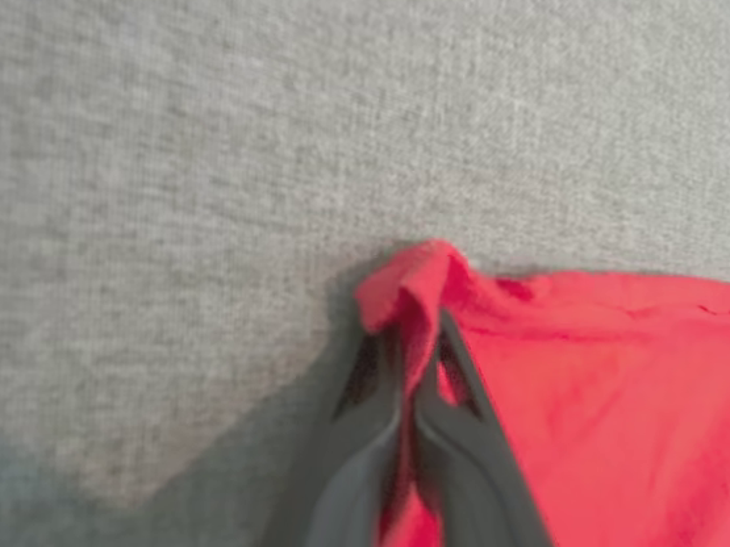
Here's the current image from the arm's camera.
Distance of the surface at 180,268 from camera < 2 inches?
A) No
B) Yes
A
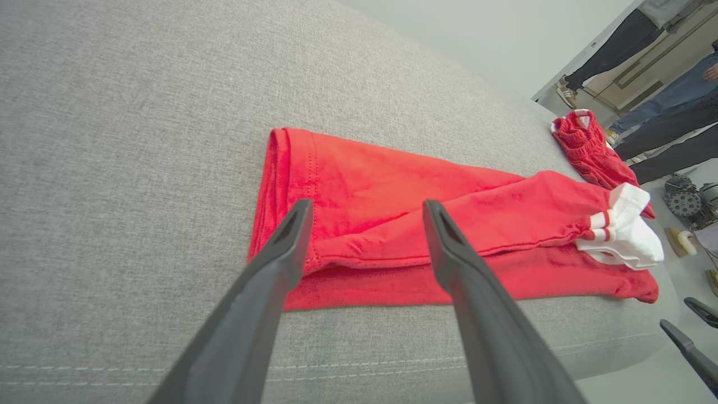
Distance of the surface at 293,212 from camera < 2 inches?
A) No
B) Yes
A
